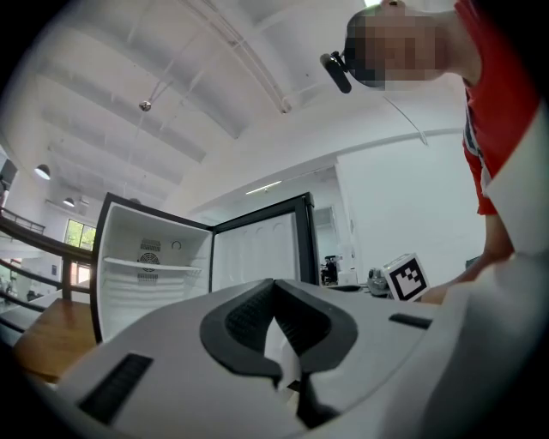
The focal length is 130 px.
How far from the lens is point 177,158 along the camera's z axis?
284.8 centimetres

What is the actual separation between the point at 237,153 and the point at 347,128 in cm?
192.4

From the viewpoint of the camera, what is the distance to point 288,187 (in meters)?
3.653

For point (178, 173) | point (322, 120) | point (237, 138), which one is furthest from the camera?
point (178, 173)

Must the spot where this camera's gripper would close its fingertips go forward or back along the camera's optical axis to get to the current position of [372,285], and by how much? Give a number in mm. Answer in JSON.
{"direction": "forward", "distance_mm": 70}

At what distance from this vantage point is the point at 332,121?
54.98 inches

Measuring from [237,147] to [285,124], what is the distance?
3.536 ft

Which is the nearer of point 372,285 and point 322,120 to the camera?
point 372,285

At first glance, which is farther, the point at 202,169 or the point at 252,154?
the point at 202,169

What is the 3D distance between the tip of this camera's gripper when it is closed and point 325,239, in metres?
4.132

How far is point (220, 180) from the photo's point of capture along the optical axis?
2.347 metres

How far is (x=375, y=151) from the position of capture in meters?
1.065

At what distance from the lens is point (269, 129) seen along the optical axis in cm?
201.3

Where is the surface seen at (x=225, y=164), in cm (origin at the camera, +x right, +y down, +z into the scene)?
(-99.6, -109.1, 243.8)

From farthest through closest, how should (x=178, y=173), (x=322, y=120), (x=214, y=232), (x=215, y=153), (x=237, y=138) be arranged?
(x=178, y=173)
(x=215, y=153)
(x=237, y=138)
(x=322, y=120)
(x=214, y=232)

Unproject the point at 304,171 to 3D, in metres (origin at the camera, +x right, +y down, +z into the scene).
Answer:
(0.408, -0.621, 1.642)

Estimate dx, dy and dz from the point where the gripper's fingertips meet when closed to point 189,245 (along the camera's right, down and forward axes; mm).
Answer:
(-417, 82, 442)

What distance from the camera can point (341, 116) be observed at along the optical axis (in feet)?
4.403

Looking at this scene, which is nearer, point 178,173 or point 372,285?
point 372,285

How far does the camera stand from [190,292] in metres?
0.477

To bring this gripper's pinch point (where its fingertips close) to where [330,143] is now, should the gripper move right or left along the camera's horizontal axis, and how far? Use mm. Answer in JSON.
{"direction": "right", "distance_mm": 660}

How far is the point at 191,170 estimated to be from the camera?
3349mm

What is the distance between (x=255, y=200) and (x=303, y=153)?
2.632 metres

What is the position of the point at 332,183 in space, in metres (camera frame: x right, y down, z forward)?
(1.546, -0.899, 3.217)

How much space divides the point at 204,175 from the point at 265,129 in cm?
178.9

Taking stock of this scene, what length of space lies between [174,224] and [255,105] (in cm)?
254.4

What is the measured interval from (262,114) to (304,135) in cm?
115.6
